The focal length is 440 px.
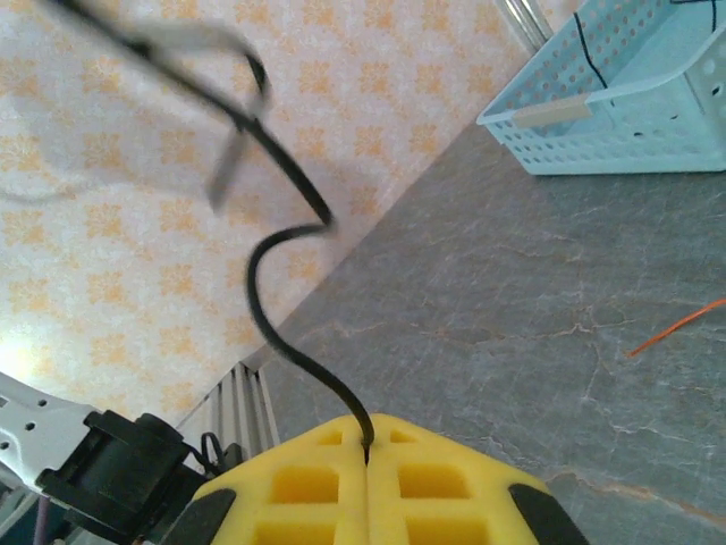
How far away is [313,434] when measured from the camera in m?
0.081

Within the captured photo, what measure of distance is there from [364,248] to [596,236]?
14.75 inches

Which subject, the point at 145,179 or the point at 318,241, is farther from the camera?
the point at 318,241

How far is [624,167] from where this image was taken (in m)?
0.342

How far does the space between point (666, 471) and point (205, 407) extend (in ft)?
2.036

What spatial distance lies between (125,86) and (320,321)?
0.403 m

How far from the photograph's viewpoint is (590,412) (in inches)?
9.37

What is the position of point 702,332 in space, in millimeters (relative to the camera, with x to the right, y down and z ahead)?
(172, 32, 225)

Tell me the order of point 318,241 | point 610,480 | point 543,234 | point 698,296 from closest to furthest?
point 610,480 → point 698,296 → point 543,234 → point 318,241

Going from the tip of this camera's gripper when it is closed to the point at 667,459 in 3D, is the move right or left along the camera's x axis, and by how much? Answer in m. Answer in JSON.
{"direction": "right", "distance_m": 0.134}

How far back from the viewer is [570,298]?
1.001 feet

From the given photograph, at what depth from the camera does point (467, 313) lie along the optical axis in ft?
1.232

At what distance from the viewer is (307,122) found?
0.666m

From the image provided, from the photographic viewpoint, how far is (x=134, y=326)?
2.127ft

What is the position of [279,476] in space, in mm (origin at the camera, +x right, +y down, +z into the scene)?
(-14, 33, 70)

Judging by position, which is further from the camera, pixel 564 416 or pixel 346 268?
pixel 346 268

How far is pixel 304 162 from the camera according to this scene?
0.678 metres

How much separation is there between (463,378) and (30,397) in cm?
32.7

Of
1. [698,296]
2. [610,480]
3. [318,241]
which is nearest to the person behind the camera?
[610,480]

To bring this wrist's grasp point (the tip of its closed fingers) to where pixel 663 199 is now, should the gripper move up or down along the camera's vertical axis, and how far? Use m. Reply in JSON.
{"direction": "up", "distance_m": 0.084}

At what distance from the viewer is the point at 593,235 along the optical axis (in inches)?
13.07

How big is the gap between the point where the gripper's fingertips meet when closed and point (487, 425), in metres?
0.212

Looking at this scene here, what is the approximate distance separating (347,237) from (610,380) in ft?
1.708

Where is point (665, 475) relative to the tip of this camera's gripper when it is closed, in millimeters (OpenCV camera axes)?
(131, 56, 100)

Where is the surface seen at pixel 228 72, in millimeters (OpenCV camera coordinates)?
(-195, -276, 618)

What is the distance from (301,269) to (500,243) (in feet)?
1.232

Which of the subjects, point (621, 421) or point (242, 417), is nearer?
point (621, 421)
